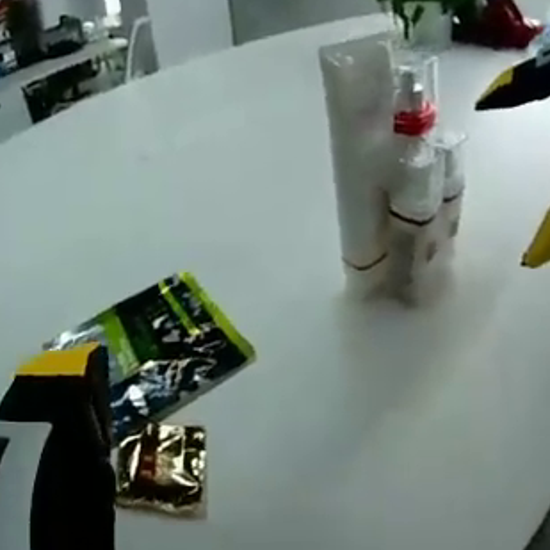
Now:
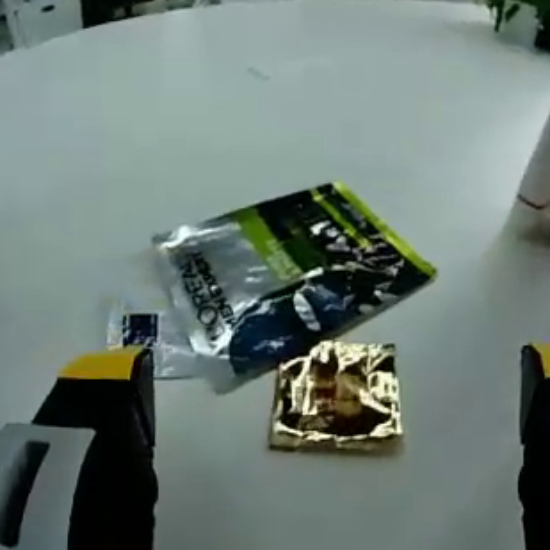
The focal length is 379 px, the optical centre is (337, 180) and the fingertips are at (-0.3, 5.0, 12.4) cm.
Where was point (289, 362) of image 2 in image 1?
[126, 439]
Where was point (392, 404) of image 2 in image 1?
[198, 477]
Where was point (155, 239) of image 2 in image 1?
[46, 345]
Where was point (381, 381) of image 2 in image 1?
[190, 458]
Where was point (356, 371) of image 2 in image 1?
[174, 448]
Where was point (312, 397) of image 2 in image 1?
[138, 469]
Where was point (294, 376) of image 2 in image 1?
[130, 450]
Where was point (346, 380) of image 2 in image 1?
[165, 455]
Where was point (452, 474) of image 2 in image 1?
[250, 539]
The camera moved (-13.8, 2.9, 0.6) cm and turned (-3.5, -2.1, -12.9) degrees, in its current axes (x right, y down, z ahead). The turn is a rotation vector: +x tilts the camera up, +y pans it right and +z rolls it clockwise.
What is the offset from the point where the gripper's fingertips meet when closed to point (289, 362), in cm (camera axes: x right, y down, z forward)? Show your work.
Match in image 1: (126, 439)
Lens distortion: too large to triangulate
Depth by eye ≈ 18.1 cm
Right of the camera ≈ -2.5 cm
Down from the camera ≈ 9.5 cm
Offset = (right, down, depth) − fingertips = (-2.5, 9.5, 18.1) − (-0.3, 5.0, 12.4) = (-2.2, 4.5, 5.7) cm
Between the fingers? no
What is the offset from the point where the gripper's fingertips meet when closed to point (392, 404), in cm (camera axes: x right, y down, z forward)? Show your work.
Match in image 1: (198, 477)
Lens distortion: too large to triangulate
Depth by eye ≈ 16.5 cm
Right of the camera ≈ 2.8 cm
Down from the camera ≈ 11.3 cm
Offset = (right, down, depth) − fingertips = (2.8, 11.3, 16.5) − (-0.3, 5.0, 12.4) = (3.1, 6.3, 4.1) cm
Between the fingers? no
